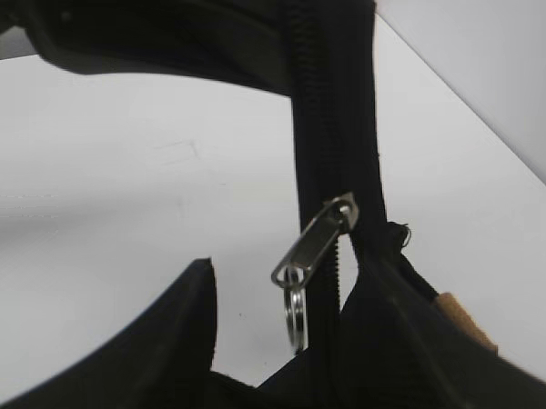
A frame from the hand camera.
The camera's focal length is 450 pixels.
**From the wrist camera view, is the bag at <387, 367> on the gripper's left side?
a) No b) Yes**
a)

